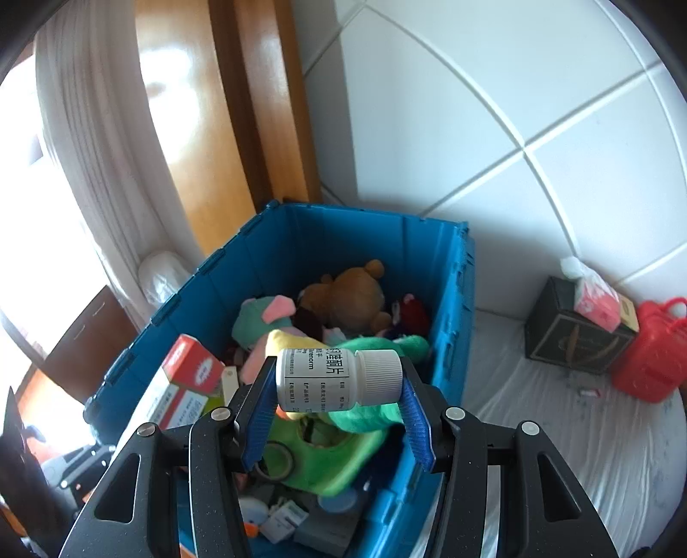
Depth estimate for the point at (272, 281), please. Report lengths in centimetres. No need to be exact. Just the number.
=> 56
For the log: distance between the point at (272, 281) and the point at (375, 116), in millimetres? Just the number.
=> 413
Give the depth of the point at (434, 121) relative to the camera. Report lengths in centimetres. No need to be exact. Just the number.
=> 40
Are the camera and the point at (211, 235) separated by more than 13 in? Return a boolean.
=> true
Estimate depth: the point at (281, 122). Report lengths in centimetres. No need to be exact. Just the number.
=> 42
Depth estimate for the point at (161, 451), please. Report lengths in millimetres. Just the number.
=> 54
